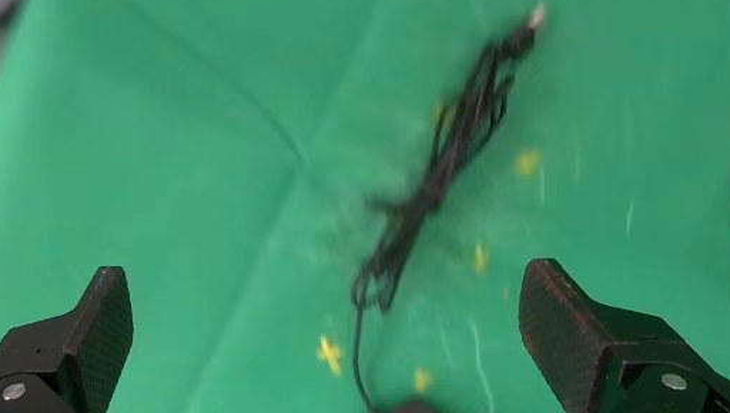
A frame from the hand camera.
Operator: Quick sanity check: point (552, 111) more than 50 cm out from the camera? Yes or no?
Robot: no
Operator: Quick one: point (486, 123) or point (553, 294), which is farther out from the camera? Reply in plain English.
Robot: Between point (553, 294) and point (486, 123), the greater distance from the camera belongs to point (486, 123).
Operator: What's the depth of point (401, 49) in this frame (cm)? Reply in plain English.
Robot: The z-distance from the camera to point (401, 49) is 32.8 cm.
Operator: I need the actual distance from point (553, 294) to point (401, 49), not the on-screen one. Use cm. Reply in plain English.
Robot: The real-world distance between point (553, 294) and point (401, 49) is approximately 21.5 cm.
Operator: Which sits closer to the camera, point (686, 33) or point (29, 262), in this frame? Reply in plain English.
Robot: Weighing point (686, 33) against point (29, 262) for camera distance, the nearer is point (29, 262).
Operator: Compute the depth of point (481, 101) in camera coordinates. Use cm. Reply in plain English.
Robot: Along the camera's viewing axis, point (481, 101) is 34.1 cm out.
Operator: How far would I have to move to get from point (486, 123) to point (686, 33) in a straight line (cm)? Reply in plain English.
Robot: Taking depth into account, point (486, 123) and point (686, 33) are 12.0 cm apart.
